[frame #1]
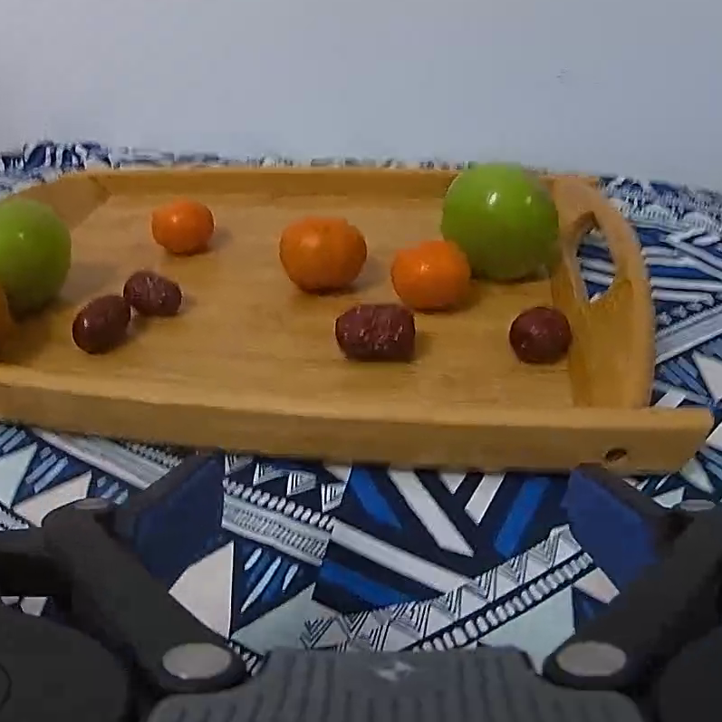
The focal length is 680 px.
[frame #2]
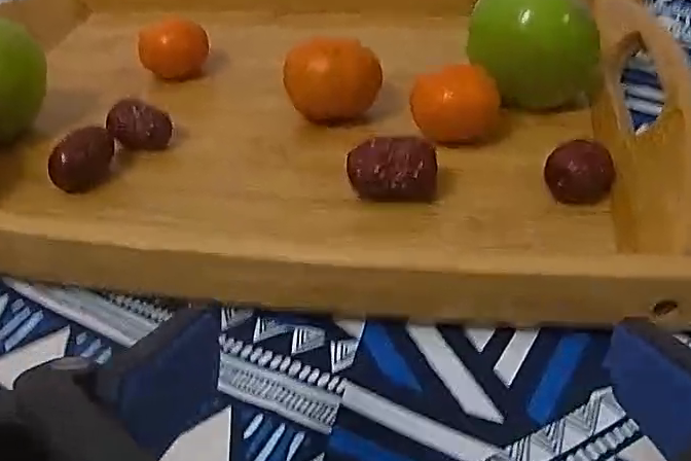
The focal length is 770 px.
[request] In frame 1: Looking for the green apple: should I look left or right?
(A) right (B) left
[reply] (A) right
